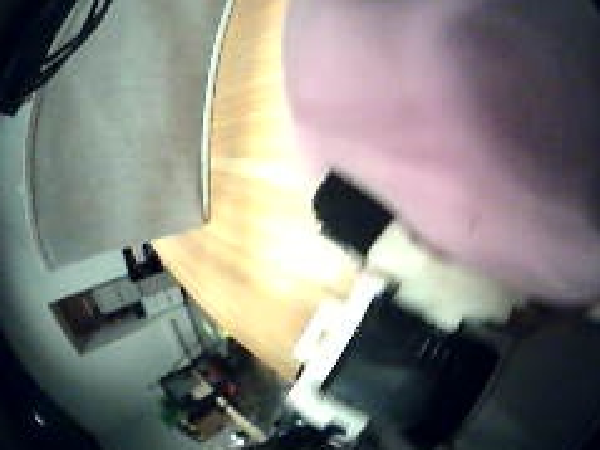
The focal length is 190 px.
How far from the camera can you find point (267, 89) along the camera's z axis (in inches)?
4.06

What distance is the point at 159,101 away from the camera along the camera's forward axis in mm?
105

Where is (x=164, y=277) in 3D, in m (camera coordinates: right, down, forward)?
(-1.903, 0.752, 2.304)

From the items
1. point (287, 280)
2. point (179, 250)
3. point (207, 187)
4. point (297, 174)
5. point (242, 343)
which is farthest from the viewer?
point (179, 250)

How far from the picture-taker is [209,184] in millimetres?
164

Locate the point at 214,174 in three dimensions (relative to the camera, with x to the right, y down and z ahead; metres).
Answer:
(-0.075, -0.043, 0.156)

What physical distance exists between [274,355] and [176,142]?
21.5 cm

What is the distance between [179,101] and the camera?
0.387ft

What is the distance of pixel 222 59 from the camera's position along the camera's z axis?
12.4 centimetres

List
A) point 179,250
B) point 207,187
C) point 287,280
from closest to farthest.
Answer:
point 287,280
point 207,187
point 179,250

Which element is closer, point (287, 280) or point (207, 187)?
point (287, 280)

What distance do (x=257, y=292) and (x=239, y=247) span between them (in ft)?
0.135

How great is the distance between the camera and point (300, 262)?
11.9 cm

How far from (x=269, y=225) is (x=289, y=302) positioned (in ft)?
0.193

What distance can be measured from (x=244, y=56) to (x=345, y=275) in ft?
0.552

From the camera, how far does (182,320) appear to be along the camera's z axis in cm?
275.4

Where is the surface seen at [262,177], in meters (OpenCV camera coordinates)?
(-0.025, -0.031, 0.121)

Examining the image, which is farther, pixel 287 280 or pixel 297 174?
pixel 287 280

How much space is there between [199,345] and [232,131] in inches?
162.94

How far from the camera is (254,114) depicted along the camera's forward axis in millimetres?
114

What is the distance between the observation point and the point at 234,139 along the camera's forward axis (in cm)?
13.1

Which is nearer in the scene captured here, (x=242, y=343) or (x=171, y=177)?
(x=171, y=177)

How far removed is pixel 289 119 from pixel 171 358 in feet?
13.378
